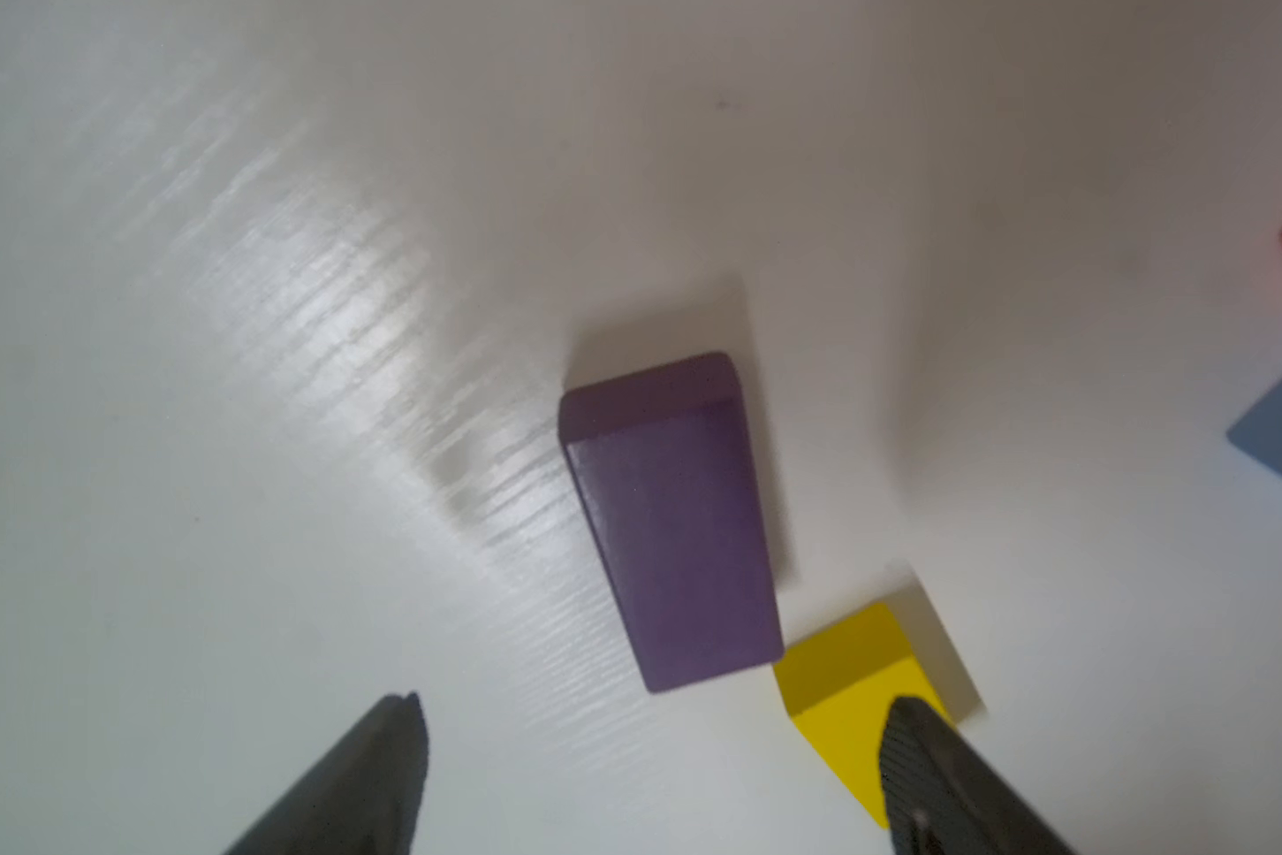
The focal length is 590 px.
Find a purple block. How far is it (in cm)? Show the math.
Position in the image: (653, 432)
Opposite edges: (597, 546), (758, 502)
Size in pixels = sqrt((758 - 597)**2 + (546 - 502)**2) = 167 px
Real size ~ 2.8 cm
Distance = focal length * real size / size in pixels = 590 * 2.8 / 167 = 9.9 cm
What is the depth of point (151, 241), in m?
0.08
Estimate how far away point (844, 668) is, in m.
0.13
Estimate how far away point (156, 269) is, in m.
0.09
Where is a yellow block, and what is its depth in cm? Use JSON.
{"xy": [842, 675], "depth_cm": 12.8}
